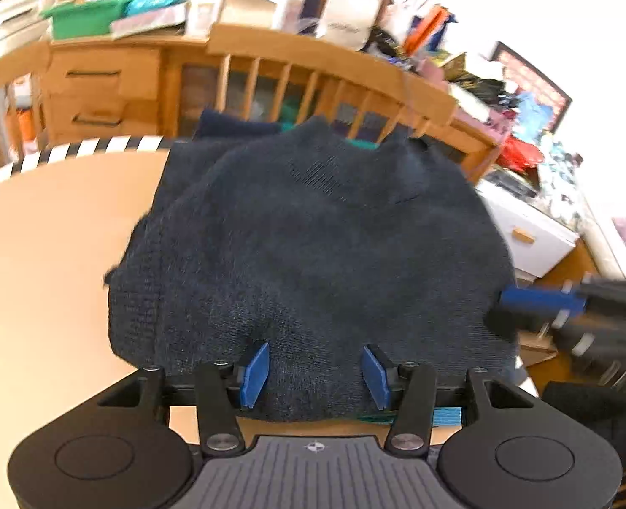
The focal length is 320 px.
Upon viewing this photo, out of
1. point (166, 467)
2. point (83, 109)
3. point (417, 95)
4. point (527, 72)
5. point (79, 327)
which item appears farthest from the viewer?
point (527, 72)

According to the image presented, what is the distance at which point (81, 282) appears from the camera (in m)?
0.219

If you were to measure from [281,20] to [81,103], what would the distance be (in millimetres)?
563

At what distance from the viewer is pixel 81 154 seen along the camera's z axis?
12.51 inches

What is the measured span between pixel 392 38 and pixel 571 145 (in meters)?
0.860

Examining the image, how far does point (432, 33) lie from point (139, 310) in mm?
840

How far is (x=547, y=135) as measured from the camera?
0.833 metres

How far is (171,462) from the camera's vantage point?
0.048 meters

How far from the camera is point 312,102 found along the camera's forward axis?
0.597m

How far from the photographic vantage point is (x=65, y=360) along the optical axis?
17.5 cm

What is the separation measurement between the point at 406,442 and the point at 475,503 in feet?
0.075

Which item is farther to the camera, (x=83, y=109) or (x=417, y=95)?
(x=83, y=109)

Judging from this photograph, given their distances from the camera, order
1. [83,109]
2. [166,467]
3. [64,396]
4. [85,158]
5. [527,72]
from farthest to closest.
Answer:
1. [527,72]
2. [83,109]
3. [85,158]
4. [64,396]
5. [166,467]

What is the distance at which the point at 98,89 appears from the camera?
57.6cm

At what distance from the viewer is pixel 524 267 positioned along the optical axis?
3.171 feet

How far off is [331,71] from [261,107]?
0.182 meters

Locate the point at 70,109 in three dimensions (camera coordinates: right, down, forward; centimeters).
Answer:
(-66.7, -42.0, 61.4)

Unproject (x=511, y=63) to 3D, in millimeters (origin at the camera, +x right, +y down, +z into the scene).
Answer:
(647, -653, 747)

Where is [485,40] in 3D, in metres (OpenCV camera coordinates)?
(0.539, -0.697, 0.720)

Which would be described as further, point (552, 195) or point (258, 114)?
point (552, 195)

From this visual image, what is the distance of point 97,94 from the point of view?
58.6 cm

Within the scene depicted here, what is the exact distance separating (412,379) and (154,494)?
0.254 ft
